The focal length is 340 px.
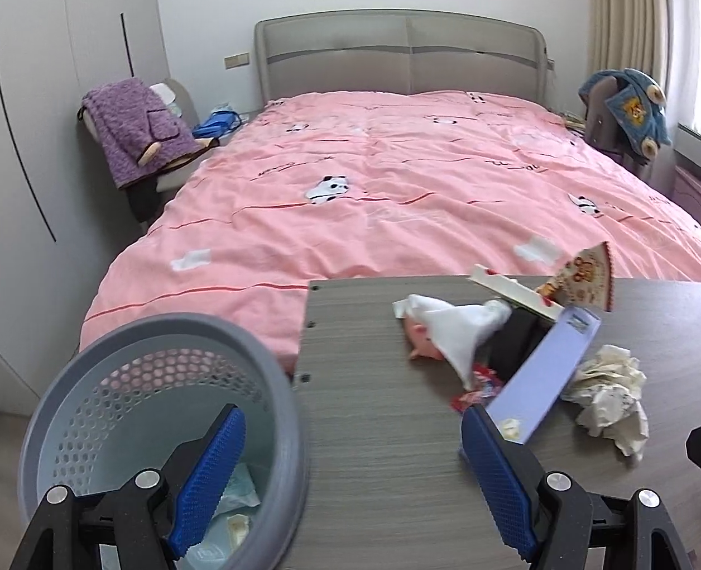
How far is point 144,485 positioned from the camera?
0.062 metres

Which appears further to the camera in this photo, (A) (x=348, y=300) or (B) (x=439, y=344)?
(A) (x=348, y=300)

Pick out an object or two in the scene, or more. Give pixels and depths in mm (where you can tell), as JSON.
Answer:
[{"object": "bed", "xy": [407, 187], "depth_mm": 662}, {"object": "pink duvet", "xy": [351, 226], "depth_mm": 575}, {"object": "blue bear-patterned garment", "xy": [625, 110]}, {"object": "purple fleece garment", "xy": [137, 126], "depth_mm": 1062}]

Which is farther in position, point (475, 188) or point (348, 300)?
point (475, 188)

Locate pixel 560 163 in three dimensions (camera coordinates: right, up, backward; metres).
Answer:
(0.632, 0.392, -0.863)

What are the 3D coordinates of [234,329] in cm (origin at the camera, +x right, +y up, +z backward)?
(-9.3, -3.4, -26.5)

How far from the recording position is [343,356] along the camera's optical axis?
0.273 m

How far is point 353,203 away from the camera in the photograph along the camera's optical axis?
62.2 cm

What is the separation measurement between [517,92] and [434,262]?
6.942 ft

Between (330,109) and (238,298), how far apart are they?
132.3cm

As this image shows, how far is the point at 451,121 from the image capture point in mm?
1206

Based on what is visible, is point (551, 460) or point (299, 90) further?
point (299, 90)

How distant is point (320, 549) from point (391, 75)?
226.6cm

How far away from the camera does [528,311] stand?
0.798 ft

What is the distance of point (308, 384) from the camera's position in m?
0.254

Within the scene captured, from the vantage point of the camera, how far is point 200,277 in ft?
1.591

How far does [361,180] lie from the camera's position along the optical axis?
0.717m

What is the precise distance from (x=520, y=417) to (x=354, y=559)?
13.0cm
